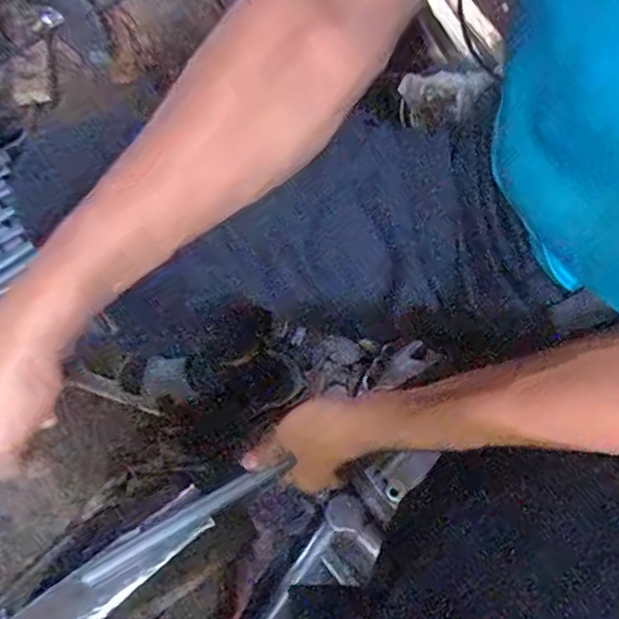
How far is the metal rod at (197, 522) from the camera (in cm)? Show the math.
Endpoints: (91, 587), (290, 461)
Real size ≈ 18.8 cm
Size in the image = √((290 - 91)² + (587 - 461)²) = 236 px
Focal length ≈ 570 px
Depth = focal length · real size / size in the image = 570 · 18.8 / 236 = 45.4 cm
